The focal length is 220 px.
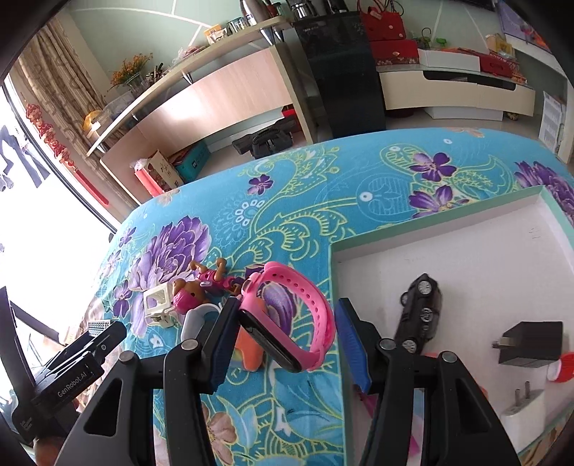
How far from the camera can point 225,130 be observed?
4.904ft

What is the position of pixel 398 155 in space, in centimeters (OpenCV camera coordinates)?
(15.2, -12.4, 25.3)

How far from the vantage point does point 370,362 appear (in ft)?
0.221

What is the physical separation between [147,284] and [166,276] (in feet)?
0.156

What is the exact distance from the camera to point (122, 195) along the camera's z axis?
122.0cm

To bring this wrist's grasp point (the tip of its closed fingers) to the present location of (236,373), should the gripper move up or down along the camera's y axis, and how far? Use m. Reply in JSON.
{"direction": "down", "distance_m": 0.083}

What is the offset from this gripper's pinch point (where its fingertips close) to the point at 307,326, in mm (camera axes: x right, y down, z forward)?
(18, 35, 57)

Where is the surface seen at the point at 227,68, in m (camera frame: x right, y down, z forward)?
(-0.340, -1.038, 0.934)

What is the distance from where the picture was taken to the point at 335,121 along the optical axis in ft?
3.446

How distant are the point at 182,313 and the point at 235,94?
1.343 metres

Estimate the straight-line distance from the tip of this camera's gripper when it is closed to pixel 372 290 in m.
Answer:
0.090

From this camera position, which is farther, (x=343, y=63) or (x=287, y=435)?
(x=343, y=63)

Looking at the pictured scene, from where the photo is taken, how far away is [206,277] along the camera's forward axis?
231mm

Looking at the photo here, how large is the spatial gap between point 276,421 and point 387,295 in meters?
0.143

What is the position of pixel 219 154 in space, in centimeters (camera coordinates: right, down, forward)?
(-52.8, -72.5, 157.1)

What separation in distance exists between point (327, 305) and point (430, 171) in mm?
225

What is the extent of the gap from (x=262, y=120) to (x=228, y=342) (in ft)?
5.407

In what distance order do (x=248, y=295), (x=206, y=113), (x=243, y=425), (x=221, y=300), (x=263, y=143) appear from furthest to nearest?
(x=206, y=113) > (x=263, y=143) > (x=221, y=300) > (x=243, y=425) > (x=248, y=295)

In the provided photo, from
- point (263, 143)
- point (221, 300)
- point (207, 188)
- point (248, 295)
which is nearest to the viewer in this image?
point (248, 295)

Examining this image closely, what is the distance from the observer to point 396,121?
1.044 meters

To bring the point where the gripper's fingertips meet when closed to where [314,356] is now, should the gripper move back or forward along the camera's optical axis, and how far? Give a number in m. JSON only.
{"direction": "back", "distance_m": 0.019}

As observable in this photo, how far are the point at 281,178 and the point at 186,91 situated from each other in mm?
1323

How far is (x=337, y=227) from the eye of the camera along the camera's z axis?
9.17 inches

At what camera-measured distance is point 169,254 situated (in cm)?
32.1

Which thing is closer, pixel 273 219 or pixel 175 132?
pixel 273 219

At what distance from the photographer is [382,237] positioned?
183 millimetres

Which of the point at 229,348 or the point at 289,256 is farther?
the point at 289,256
